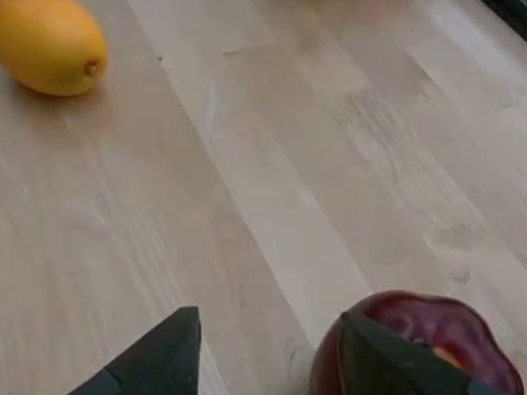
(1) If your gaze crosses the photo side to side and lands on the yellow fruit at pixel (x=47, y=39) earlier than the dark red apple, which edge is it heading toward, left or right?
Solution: Right
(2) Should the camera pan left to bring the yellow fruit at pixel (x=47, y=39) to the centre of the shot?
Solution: Yes
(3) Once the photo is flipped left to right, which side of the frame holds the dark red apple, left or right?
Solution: Left
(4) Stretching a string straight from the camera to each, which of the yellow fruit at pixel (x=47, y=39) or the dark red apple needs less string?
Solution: The dark red apple
